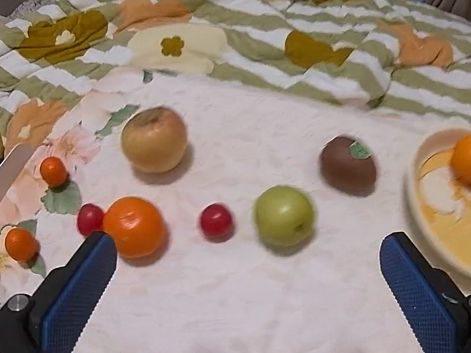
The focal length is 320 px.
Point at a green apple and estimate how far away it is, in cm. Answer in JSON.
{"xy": [283, 209], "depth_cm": 25.5}
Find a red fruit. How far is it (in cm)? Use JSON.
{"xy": [215, 218], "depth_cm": 27.6}
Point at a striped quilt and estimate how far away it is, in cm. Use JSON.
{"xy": [280, 27], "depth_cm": 80.7}
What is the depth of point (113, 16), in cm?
90.1
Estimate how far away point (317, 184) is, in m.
0.322
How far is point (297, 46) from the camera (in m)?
0.752
